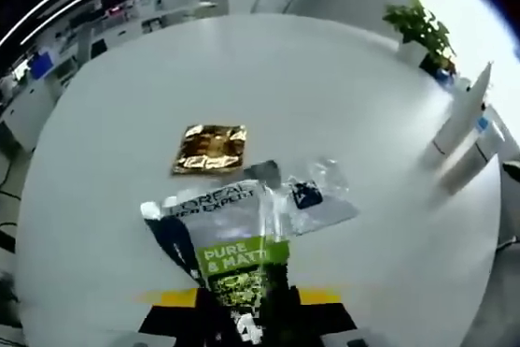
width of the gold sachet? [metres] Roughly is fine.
0.06
